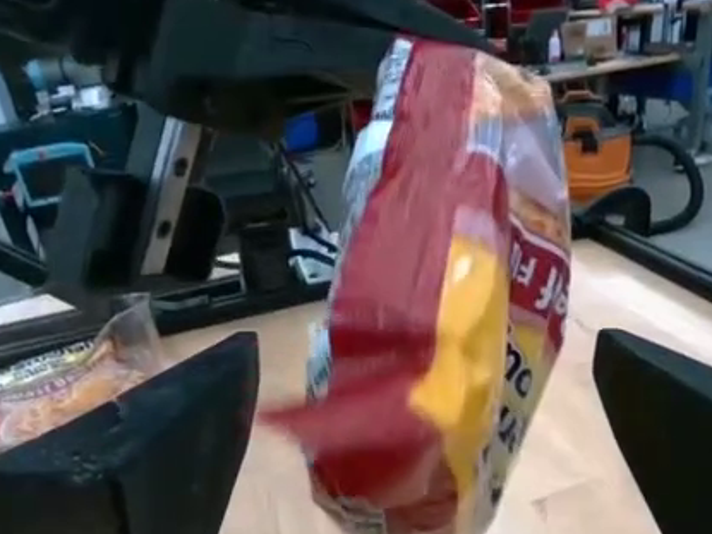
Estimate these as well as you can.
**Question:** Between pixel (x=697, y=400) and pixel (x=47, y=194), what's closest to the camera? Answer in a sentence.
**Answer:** Of pixel (x=47, y=194) and pixel (x=697, y=400), the one nearer the lens is pixel (x=697, y=400).

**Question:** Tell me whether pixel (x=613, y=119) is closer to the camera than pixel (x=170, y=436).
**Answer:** nope

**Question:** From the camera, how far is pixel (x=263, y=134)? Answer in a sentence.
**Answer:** Along the camera's viewing axis, pixel (x=263, y=134) is 6.7 inches out.

